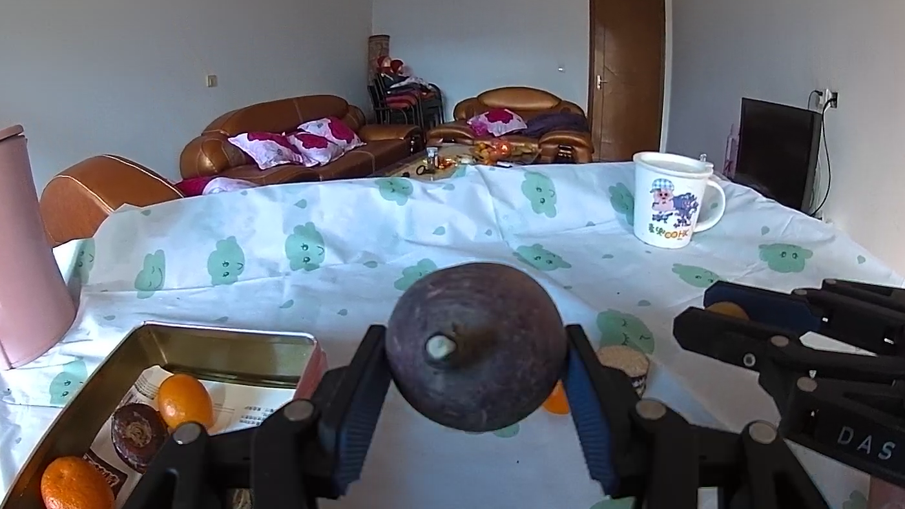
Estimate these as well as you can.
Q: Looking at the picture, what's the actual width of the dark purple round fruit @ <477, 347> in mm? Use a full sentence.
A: Side to side, the width of the dark purple round fruit @ <477, 347> is about 46 millimeters.
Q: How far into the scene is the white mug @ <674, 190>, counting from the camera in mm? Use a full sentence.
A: In camera coordinates, the white mug @ <674, 190> has a depth of 389 millimeters.
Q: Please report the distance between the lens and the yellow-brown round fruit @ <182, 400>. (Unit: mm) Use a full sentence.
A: From the viewpoint of this photo, the yellow-brown round fruit @ <182, 400> is 161 millimeters away.
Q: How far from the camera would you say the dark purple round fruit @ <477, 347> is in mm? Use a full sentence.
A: The distance between the lens and the dark purple round fruit @ <477, 347> is 88 millimeters.
